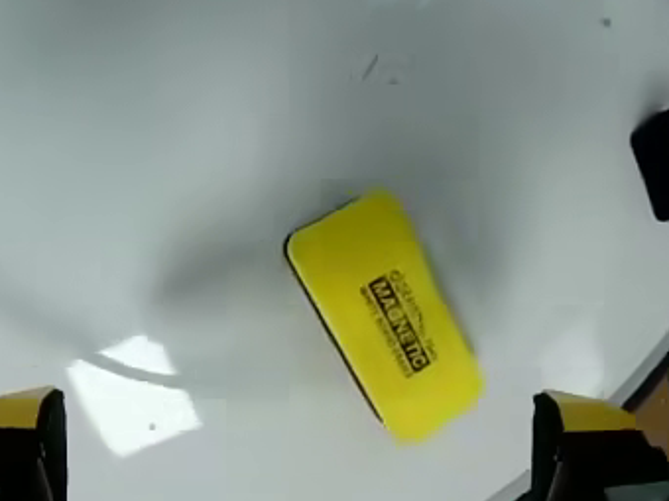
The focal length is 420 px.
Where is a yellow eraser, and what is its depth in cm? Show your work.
Pixel: (361, 264)
Endpoints: (337, 346), (439, 293)
Size in the image = √((439 - 337)² + (346 - 293)²) = 115 px
Physical size ≈ 4.8 cm
Depth = focal length × physical size / size in the image = 420 × 4.8 / 115 = 17.5 cm
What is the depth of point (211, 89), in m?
0.188
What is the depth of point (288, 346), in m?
0.183
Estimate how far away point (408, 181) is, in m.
0.197
